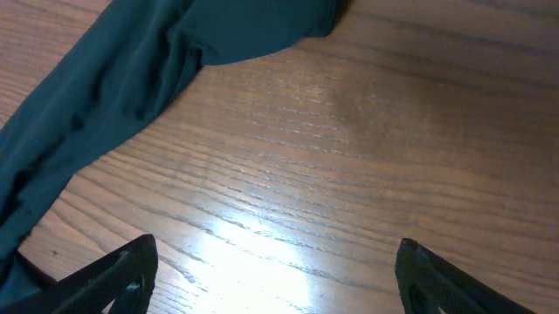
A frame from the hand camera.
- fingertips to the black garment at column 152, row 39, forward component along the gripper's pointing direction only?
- Ignoring sideways offset, the black garment at column 152, row 39 is ahead of the fingertips along the approach axis by 15.2 cm.
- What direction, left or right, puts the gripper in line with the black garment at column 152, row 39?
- To line up with the black garment at column 152, row 39, the gripper must shift left.
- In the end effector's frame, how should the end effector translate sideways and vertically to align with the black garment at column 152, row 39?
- The in-plane displacement from the gripper axis to the black garment at column 152, row 39 amounts to 9.3 cm left and 6.3 cm up.
